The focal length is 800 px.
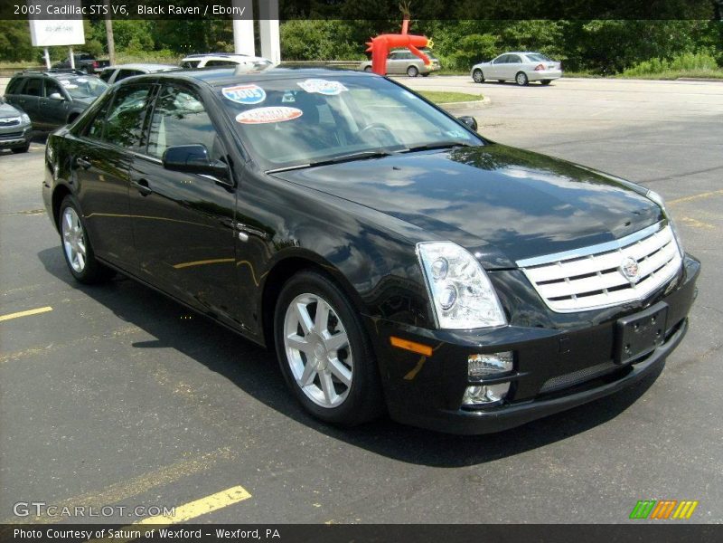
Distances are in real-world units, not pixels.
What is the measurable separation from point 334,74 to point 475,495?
303 cm

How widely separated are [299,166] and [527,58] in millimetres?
33846

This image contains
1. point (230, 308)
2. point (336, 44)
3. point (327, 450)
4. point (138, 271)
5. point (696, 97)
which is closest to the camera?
point (327, 450)

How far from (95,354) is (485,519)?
114 inches

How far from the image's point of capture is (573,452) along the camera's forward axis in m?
3.59

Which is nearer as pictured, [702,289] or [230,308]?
[230,308]

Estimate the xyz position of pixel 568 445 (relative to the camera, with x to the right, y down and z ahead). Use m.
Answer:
(0.94, 0.79, 3.65)

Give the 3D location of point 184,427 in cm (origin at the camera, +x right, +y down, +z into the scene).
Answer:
(-88, 77, 398)

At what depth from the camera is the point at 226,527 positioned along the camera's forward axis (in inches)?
123

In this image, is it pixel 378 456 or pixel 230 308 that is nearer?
pixel 378 456

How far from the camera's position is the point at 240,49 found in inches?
984

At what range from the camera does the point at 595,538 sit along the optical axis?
2.98 m

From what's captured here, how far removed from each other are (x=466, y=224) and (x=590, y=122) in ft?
51.9

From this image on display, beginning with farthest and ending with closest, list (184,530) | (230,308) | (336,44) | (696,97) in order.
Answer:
(336,44)
(696,97)
(230,308)
(184,530)

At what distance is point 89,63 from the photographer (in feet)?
150

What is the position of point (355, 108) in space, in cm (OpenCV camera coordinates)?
(-4, -101, 495)

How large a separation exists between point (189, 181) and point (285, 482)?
1994 millimetres

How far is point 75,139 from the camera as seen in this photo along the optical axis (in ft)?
20.3

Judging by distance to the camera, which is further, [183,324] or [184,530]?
[183,324]

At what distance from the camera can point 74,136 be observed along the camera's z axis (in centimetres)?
626

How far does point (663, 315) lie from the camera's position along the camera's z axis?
3656mm

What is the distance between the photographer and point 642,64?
4150cm

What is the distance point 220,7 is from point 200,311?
225 ft
